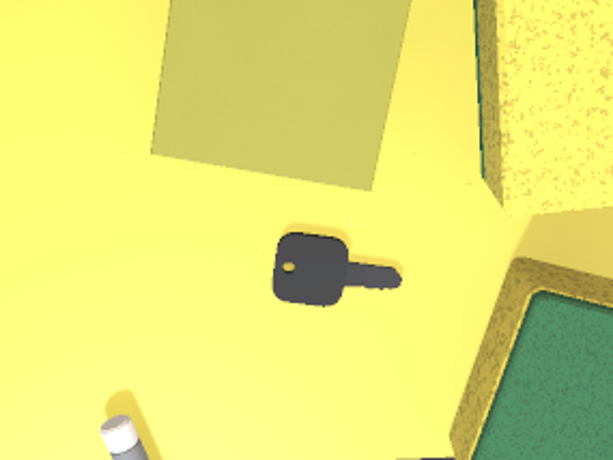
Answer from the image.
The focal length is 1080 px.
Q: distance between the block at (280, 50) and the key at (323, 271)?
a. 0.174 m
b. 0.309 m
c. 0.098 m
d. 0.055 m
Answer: c.
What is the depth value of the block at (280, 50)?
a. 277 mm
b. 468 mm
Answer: a.
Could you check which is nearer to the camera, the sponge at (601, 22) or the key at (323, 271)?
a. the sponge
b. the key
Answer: a.
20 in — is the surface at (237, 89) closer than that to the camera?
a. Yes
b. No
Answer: a.
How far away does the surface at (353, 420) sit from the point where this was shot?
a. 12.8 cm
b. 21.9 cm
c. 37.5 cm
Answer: c.
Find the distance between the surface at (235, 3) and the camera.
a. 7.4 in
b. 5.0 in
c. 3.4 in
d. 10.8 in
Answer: d.
